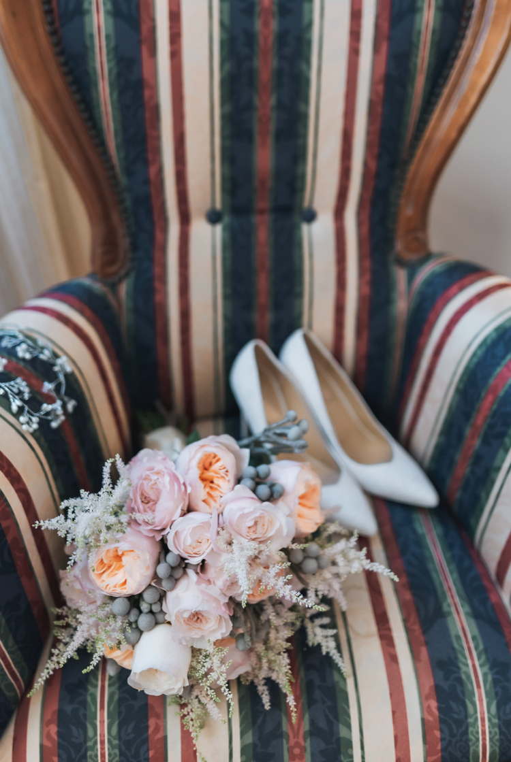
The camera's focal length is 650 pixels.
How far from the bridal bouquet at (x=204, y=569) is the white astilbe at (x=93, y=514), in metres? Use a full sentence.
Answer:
The distance separating the white astilbe at (x=93, y=514) and the bridal bouquet at (x=204, y=569) is roughly 0.093 metres.
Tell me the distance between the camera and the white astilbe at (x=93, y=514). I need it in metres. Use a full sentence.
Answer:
The range from the camera to the white astilbe at (x=93, y=514) is 0.473 metres.
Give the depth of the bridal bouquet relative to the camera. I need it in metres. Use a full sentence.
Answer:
Looking through the camera, the bridal bouquet is about 0.489 metres away.
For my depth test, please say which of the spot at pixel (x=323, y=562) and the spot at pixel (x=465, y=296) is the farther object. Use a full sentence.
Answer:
Out of the spot at pixel (x=323, y=562) and the spot at pixel (x=465, y=296), the one further from the camera is the spot at pixel (x=465, y=296).
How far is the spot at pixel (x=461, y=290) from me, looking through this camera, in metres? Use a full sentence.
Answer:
By my estimate, the spot at pixel (x=461, y=290) is 0.687 metres from the camera.
